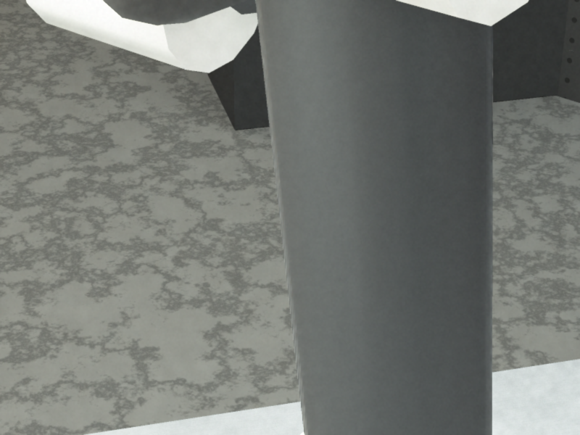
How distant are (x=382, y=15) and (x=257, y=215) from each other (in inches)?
92.20

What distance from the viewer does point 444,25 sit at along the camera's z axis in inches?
12.56

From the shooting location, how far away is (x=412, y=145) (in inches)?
13.17

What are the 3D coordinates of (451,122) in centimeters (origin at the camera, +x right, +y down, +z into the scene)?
(3.7, -2.2, 33.5)

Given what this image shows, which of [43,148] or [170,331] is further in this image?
[43,148]

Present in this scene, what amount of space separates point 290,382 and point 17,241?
630mm

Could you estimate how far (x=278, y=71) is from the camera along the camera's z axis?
1.105 feet

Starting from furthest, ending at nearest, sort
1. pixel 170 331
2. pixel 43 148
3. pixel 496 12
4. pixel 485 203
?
1. pixel 43 148
2. pixel 170 331
3. pixel 485 203
4. pixel 496 12

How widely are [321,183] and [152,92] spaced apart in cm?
277.3

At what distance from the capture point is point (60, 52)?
3.262m

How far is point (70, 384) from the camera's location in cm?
221.3

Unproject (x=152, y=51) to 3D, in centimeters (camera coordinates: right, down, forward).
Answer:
(-5.5, -6.7, 58.7)

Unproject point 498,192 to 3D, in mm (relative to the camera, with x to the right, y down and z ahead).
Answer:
(392, -47, 2735)

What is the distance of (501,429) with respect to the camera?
74.5 cm

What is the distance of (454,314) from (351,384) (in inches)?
1.37

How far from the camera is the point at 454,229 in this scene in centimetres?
35.5

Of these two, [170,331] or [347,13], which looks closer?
[347,13]

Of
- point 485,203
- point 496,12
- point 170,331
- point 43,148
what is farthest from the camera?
point 43,148

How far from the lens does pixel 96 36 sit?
1.991ft

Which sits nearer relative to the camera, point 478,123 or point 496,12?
point 496,12

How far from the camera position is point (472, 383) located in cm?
39.4

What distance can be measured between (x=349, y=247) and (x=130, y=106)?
270.9cm

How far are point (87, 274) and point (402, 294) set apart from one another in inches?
84.68
